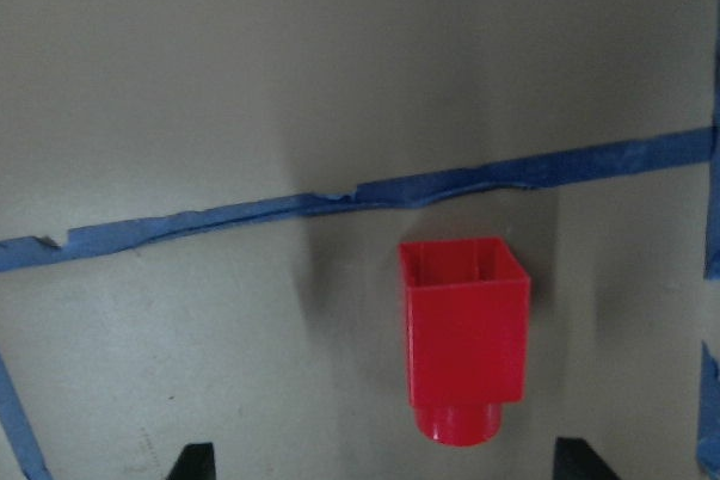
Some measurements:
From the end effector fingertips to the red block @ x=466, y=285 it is 6 cm.
